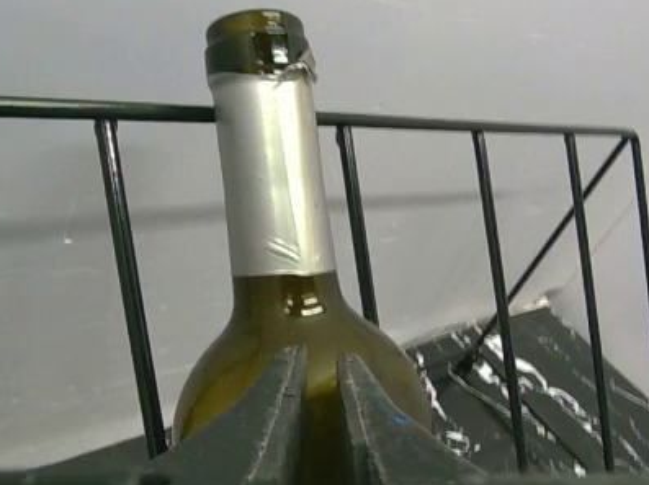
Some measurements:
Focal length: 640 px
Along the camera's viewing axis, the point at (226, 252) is 30.3 cm out.
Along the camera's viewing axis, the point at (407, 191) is 37.2 cm out.
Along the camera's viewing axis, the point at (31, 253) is 23.6 cm out.
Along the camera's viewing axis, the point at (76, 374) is 29.0 cm out.
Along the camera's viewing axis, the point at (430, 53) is 30.6 cm out.
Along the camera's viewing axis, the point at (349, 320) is 16.7 cm out.
